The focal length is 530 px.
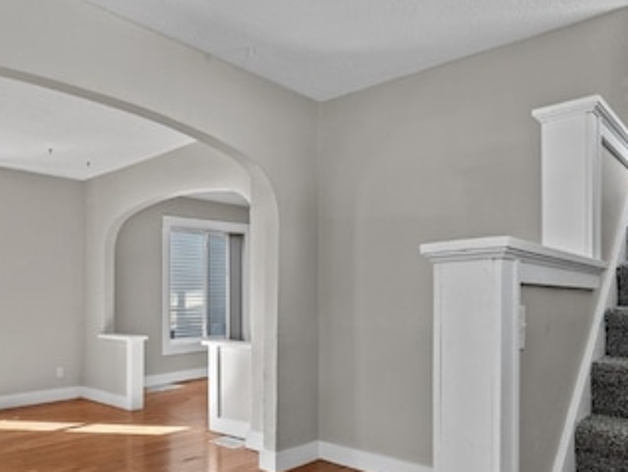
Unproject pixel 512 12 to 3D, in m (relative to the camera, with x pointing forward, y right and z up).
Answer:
(2.98, 0.98, 1.10)

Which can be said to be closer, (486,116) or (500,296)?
(500,296)

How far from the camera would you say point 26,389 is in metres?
5.35

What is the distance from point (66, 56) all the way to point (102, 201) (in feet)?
11.8

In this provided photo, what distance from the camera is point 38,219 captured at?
5690 millimetres

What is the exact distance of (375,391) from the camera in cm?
355

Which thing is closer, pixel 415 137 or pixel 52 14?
pixel 52 14

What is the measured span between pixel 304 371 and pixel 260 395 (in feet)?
1.24

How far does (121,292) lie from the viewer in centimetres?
642

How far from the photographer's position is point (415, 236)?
3.52 m

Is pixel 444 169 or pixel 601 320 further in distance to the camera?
pixel 444 169

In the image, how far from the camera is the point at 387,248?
363cm

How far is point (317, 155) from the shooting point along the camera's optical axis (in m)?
4.07

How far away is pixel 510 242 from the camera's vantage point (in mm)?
1322

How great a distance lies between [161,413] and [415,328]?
9.94 ft

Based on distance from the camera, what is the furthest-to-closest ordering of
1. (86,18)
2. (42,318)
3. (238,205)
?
(238,205) > (42,318) > (86,18)

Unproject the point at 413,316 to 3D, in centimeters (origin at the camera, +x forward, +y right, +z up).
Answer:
(345, 62, -54)

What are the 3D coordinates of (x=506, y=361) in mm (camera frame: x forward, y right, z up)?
(1309, 458, -313)

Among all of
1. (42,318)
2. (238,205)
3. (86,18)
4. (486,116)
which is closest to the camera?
(86,18)

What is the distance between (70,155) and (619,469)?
4.96 m

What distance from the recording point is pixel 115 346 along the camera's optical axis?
17.9 ft

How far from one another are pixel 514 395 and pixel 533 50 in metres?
2.43

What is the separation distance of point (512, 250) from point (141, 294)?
19.8 feet
